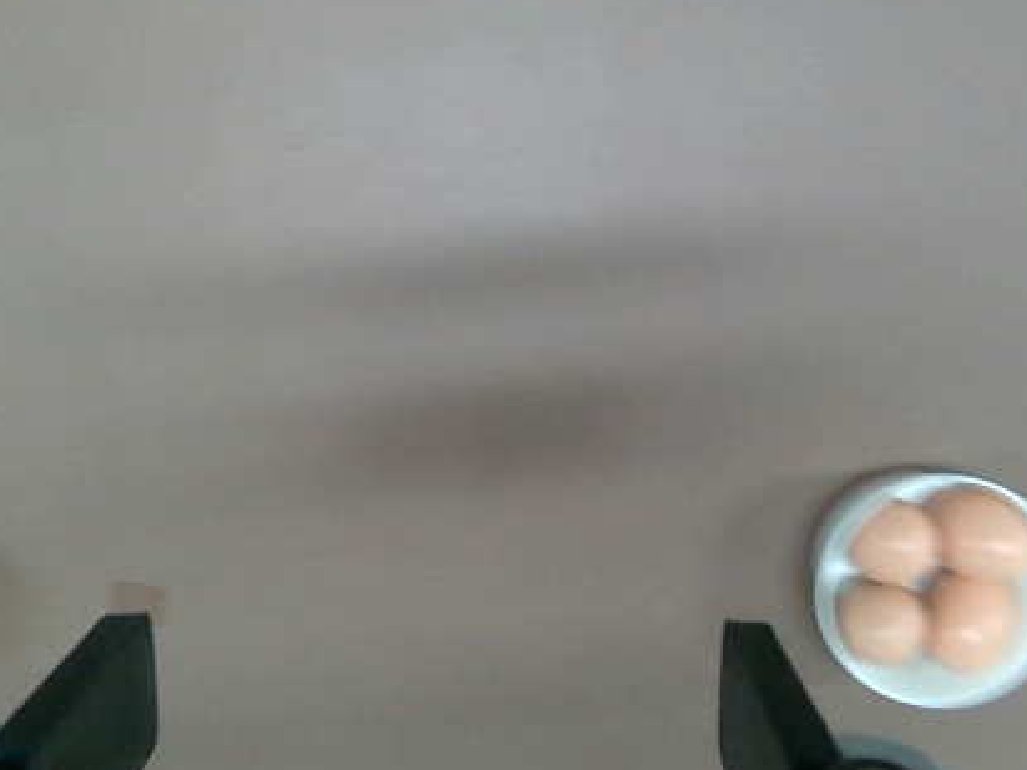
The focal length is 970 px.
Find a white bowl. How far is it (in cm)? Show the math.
Pixel: (921, 684)
Edges: (942, 472), (942, 708)
Apparent size = 708 - 472 = 236 px
Real size: about 11.8 cm
Distance from the camera = focal length * real size / apparent size = 970 * 11.8 / 236 = 48.5 cm
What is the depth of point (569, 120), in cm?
49.1
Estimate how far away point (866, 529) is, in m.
0.469
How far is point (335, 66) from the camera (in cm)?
48.8
